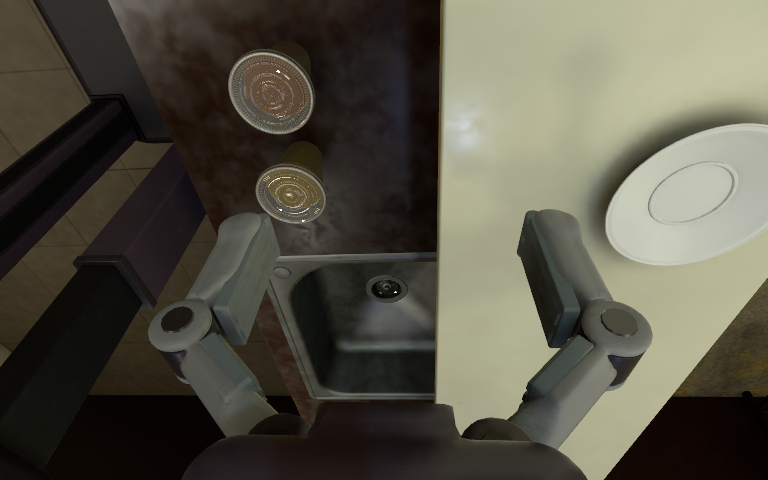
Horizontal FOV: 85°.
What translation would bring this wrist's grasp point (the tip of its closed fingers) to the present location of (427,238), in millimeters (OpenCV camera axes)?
(76, 0, 642)

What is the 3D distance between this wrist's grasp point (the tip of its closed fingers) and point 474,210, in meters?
0.286

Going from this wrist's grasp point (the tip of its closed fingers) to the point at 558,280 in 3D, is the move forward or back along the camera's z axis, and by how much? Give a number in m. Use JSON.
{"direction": "back", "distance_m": 0.027}

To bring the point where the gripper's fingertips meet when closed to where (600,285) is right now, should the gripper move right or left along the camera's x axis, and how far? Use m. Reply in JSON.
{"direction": "right", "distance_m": 0.044}

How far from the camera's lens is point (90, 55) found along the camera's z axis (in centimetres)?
108.7

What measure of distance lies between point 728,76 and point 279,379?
9.242ft

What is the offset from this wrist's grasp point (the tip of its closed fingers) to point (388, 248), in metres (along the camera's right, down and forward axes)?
(0.005, 0.019, 0.664)

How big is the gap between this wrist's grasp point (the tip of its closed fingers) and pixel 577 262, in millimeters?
48

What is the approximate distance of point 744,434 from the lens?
8.174ft

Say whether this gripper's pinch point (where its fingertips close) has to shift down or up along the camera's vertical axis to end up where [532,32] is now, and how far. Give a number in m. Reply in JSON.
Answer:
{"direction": "up", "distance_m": 0.140}

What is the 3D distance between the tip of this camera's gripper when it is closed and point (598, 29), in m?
0.258

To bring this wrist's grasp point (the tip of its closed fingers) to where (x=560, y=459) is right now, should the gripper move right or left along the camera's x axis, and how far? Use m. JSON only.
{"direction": "right", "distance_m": 0.020}

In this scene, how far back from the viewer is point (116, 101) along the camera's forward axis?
1.147 m

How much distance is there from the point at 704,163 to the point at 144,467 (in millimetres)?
3238

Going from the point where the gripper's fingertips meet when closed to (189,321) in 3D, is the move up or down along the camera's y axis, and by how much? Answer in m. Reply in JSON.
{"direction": "down", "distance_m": 0.020}

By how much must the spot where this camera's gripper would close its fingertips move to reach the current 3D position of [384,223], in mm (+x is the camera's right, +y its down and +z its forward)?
(-3, -27, 622)

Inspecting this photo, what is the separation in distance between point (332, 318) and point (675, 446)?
2483 mm

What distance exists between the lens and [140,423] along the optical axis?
2.825m

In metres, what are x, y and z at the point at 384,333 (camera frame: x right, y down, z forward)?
(0.001, 0.278, 1.240)

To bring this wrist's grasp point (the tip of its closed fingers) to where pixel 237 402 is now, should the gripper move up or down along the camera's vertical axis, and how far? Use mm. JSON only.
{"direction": "down", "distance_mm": 33}
